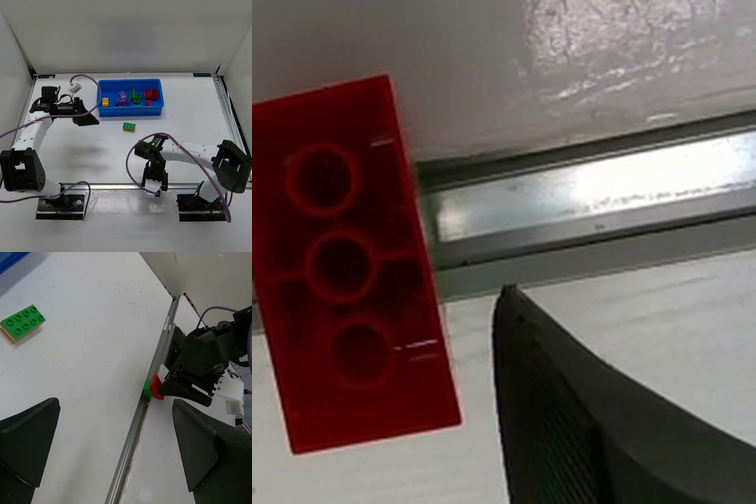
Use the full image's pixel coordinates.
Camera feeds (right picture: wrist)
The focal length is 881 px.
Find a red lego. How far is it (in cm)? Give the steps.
Position in the image: (336, 261)
Edges: (304, 92), (379, 440)
Span in pixels = sqrt((379 - 304)^2 + (440 - 92)^2) = 356 px
Actual span: about 6.4 cm
Depth = focal length * actual span / span in pixels = 881 * 6.4 / 356 = 15.8 cm
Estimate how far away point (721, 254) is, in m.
0.187
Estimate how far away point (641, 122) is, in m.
0.175
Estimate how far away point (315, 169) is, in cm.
15.7
